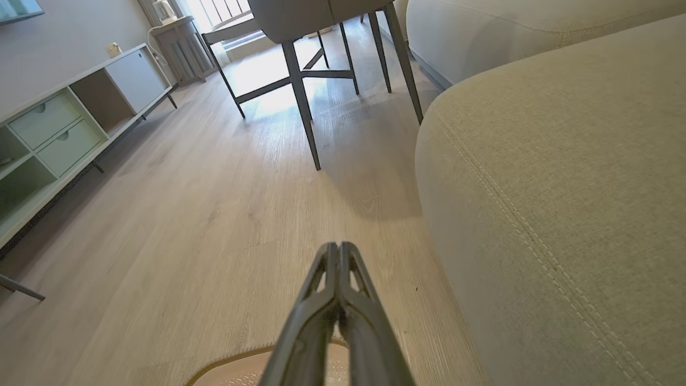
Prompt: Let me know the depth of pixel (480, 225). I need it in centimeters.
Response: About 31.4 centimeters

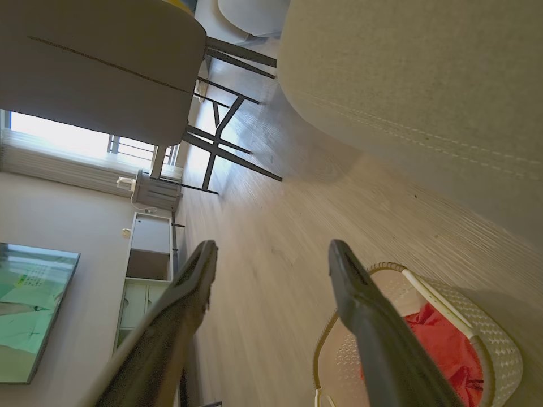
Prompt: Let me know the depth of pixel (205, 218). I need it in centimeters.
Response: About 238.3 centimeters

